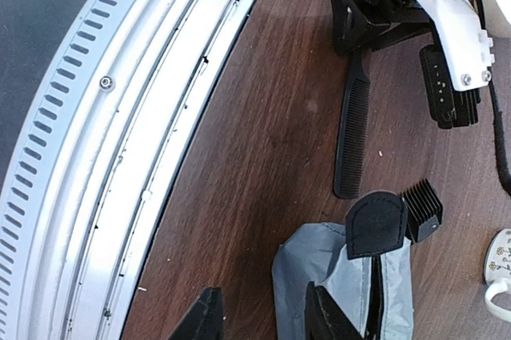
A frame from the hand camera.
1. Which piece, left or right, would the small black toothed block at 424,198 land in if the picture were sliced top to bottom at a point between the small black toothed block at 424,198 and the grey pouch?
A: left
B: right
B
2. Suppose the small black toothed block at 424,198 were carried across to the other side of the gripper. Would the gripper then be to the left of it, as the camera sees it?
A: yes
B: no
B
3. Suppose a sound pulse were emitted from the camera. Which would it hit later, the small black toothed block at 424,198 or the grey pouch?
A: the small black toothed block
B: the grey pouch
A
4. Taking x to grow rightward, would the offset dx = x_centre - x_object for the grey pouch be positive or negative?
A: negative
B: positive
A
